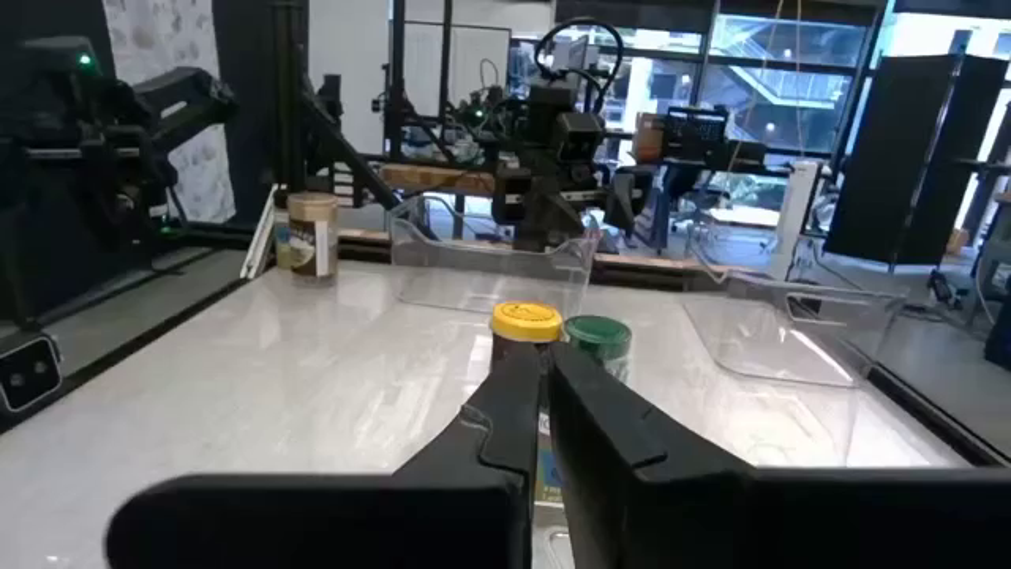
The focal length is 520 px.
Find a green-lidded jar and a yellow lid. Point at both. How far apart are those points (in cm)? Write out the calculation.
Green-lidded jar: at (597, 334), depth ≈ 32.7 cm
Yellow lid: at (525, 321), depth ≈ 33.4 cm
Gap across the image ≈ 4.7 cm
Depth gap = 33.4 − 32.7 = 0.7 cm
Distance = √(gap across the image² + depth gap²) = √(4.7² + 0.7²) = 4.8 cm
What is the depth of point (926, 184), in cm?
326.4
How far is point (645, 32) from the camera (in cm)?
364.8
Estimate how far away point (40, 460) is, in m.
0.329
